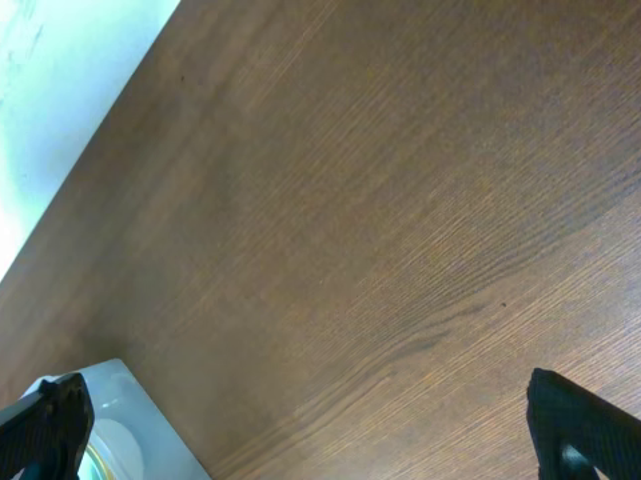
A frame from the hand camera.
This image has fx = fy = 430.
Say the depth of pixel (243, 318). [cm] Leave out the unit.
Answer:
44.6
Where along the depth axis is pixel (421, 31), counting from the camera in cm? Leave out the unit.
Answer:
36.1
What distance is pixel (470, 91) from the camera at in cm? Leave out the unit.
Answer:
35.0
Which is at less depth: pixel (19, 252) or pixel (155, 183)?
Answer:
pixel (155, 183)
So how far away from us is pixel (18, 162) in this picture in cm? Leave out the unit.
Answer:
46.5
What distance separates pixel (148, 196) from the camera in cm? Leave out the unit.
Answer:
48.1
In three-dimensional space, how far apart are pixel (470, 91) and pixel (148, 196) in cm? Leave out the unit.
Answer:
34.8
